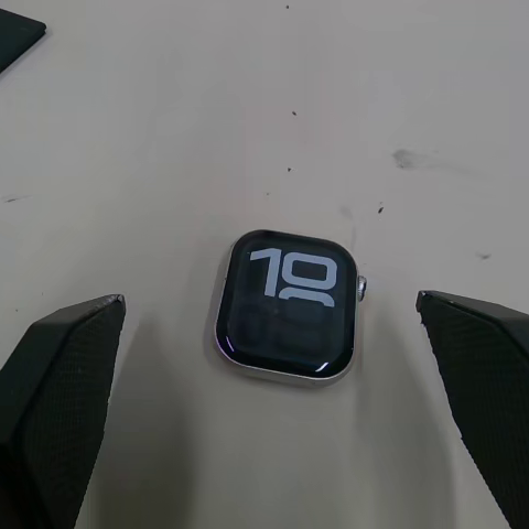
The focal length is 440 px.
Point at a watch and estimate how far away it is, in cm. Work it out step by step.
Pixel: (294, 289)
Endpoints: (278, 379), (302, 236)
Apparent size = √((302 − 278)² + (379 − 236)²) = 145 px
True size ≈ 4.0 cm
Depth = focal length × true size ÷ apparent size = 440 × 4.0 ÷ 145 = 12.1 cm
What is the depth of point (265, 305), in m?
0.111
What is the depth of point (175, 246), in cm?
13.0
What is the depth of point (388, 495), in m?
0.097
